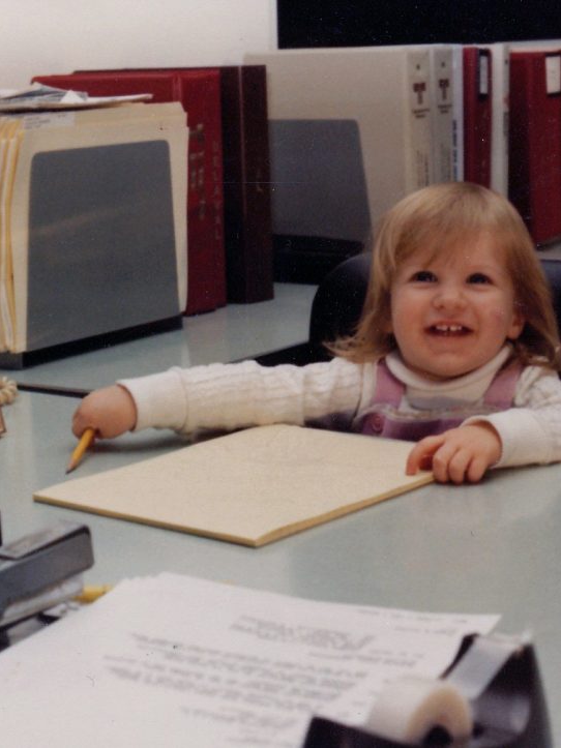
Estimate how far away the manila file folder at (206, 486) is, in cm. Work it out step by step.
Opposite edges: (33, 498), (429, 476)
Physical span ~ 36.0 cm
Span in pixels = sqrt((429 - 33)**2 + (498 - 476)**2) = 397 px
Focal length ~ 1230 px
Distance from the camera = focal length * physical span / span in pixels = 1230 * 36.0 / 397 = 111.5 cm
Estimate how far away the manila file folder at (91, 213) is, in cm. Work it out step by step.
Opposite edges: (90, 109), (90, 338)
Physical span ~ 32.2 cm
Span in pixels = 338 - 109 = 229 px
Distance from the camera = focal length * physical span / span in pixels = 1230 * 32.2 / 229 = 173.0 cm
